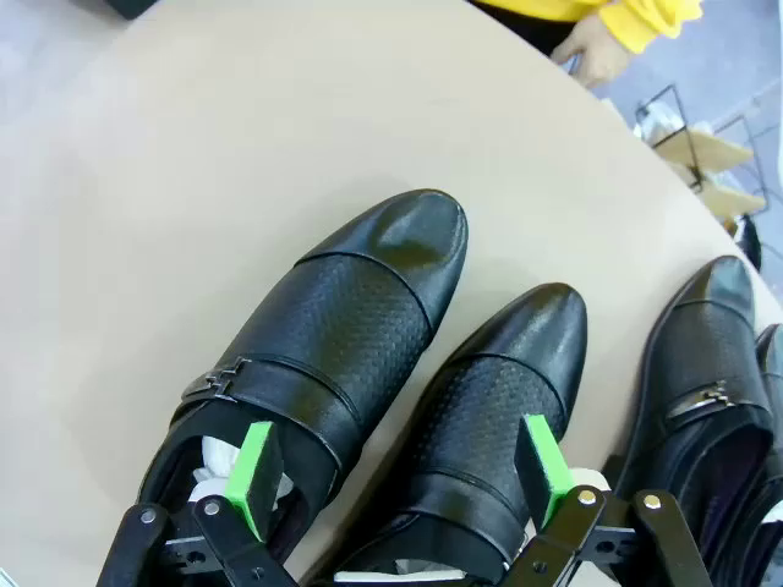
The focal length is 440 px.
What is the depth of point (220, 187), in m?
0.262
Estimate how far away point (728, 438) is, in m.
0.209
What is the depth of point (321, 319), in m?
0.203
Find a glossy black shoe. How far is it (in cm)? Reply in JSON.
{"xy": [322, 357], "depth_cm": 19.2}
